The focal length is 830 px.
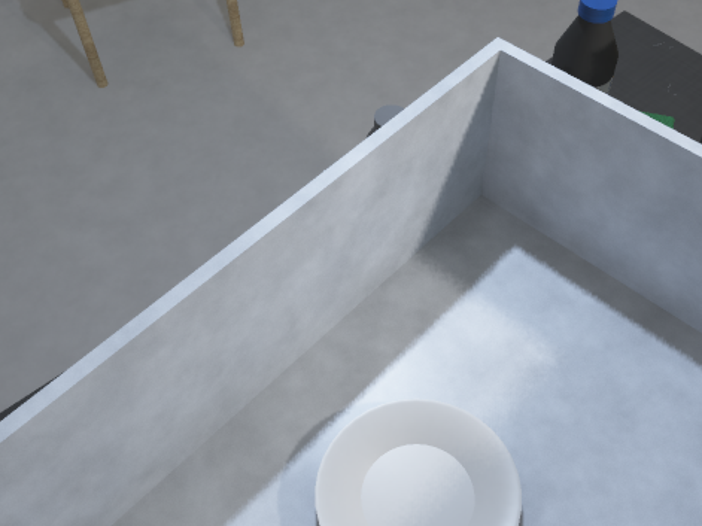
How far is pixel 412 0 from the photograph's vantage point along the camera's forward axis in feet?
7.886

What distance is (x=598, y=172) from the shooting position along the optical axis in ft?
2.142

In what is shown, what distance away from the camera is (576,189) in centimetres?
68.4

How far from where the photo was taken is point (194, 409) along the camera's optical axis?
0.597 meters

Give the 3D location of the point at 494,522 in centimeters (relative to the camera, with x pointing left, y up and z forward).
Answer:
(-10.1, -18.3, 57.7)

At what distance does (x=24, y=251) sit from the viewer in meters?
1.883

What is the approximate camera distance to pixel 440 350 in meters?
0.678

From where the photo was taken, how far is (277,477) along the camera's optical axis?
0.616 m

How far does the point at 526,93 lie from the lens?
2.157ft

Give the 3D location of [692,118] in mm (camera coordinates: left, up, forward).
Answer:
(-349, 148, 839)

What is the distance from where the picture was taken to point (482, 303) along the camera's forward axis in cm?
70.6

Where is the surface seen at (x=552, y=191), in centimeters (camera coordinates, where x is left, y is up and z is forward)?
(-17.3, 6.1, 70.6)

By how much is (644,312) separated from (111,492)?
44.7cm

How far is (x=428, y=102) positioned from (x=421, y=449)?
0.852ft
